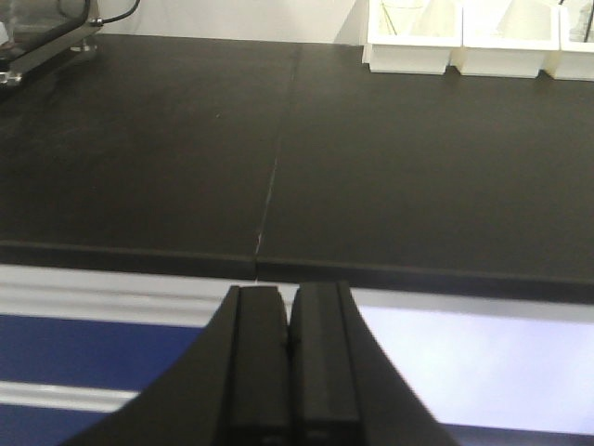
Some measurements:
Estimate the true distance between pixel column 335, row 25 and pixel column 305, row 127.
It comes to 48 cm.
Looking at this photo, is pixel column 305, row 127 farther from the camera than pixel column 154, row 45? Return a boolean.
false
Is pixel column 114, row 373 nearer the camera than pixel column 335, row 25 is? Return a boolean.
true
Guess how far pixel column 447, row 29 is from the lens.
Estimated at 78 cm.
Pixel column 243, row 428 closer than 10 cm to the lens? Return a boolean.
true
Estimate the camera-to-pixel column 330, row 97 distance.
Roughly 70 cm from the viewpoint.
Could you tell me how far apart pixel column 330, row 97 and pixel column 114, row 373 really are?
It comes to 48 cm.
